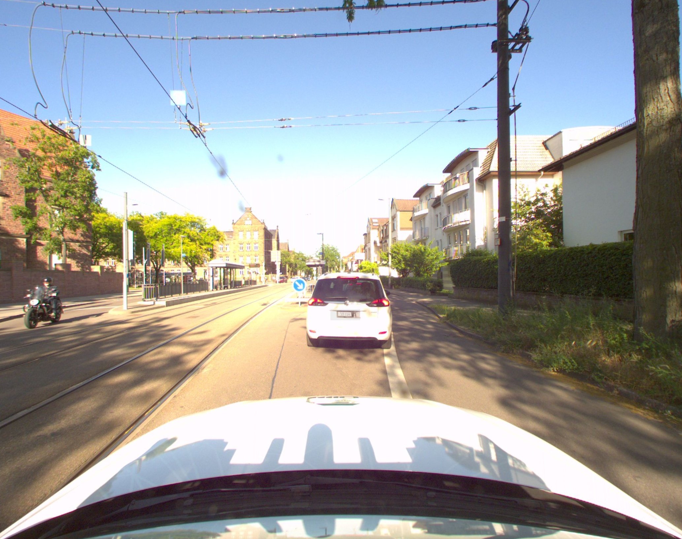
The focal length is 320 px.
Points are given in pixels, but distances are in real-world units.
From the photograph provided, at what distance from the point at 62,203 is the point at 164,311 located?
943 inches

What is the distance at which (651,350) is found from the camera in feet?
14.8

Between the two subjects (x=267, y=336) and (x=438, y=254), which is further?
(x=438, y=254)

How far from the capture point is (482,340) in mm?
7646

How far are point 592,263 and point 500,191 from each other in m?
3.69

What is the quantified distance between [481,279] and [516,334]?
10091 mm

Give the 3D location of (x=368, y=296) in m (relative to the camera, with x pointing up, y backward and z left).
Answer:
(-0.53, -6.32, -0.54)

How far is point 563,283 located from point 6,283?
29.0 metres

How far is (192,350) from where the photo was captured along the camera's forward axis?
6713mm

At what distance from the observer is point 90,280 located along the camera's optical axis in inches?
1085

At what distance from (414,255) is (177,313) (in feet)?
68.8

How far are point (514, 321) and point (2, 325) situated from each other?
1649 centimetres

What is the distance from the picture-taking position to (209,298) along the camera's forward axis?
2393 centimetres

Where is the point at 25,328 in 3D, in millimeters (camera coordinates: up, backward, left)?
(-1887, -9852, 10139)

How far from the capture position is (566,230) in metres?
17.3

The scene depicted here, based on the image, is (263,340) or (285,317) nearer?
(263,340)

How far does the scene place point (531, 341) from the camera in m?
6.14

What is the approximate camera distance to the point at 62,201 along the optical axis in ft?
95.9

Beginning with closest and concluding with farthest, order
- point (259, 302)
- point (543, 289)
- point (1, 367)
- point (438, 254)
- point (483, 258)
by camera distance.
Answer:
point (1, 367)
point (543, 289)
point (483, 258)
point (259, 302)
point (438, 254)

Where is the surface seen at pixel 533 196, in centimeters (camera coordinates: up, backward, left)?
(460, -2121, -1232)

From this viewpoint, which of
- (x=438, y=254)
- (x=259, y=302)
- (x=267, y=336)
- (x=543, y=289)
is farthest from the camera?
(x=438, y=254)

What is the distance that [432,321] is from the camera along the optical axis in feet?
36.5

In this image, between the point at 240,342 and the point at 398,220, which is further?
the point at 398,220
